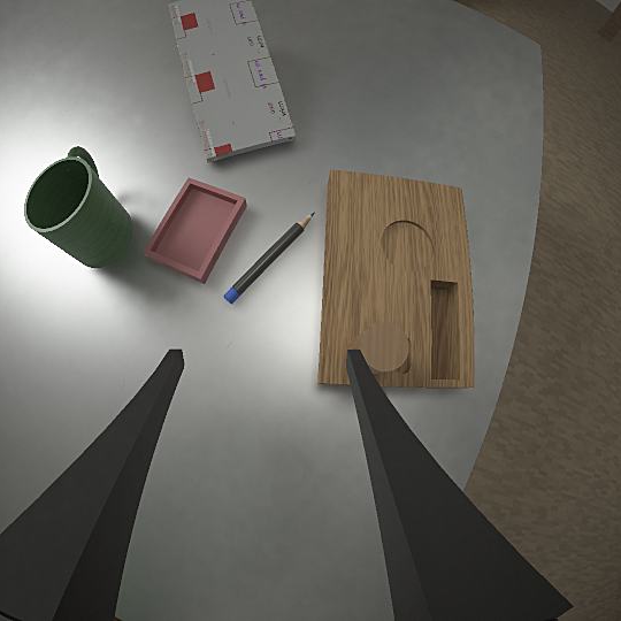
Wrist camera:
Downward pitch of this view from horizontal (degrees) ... 77 deg
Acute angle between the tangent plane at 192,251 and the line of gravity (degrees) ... 90 deg
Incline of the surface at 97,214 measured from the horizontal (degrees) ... 90 deg
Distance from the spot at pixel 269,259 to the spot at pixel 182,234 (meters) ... 0.090 m
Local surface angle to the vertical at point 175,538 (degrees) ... 90 deg
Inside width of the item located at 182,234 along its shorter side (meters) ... 0.054 m
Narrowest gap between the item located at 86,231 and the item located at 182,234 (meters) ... 0.030 m
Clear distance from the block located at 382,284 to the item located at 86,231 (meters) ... 0.194 m
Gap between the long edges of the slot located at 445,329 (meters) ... 0.027 m
